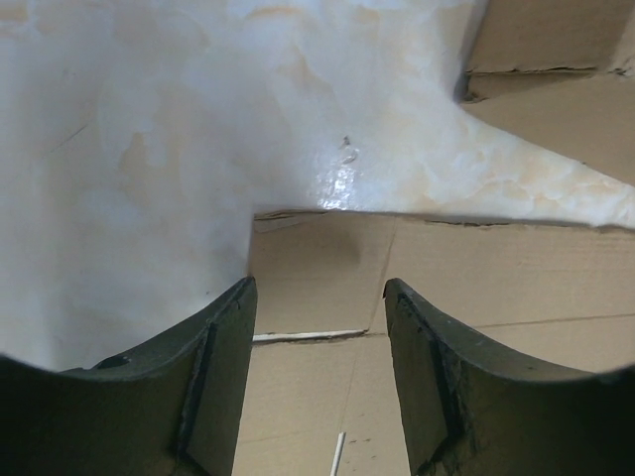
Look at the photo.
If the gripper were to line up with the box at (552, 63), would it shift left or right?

Right.

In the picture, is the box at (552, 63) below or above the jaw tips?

Above.

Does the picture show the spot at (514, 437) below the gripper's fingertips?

Yes.

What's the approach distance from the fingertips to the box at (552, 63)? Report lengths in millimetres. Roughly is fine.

~28mm.

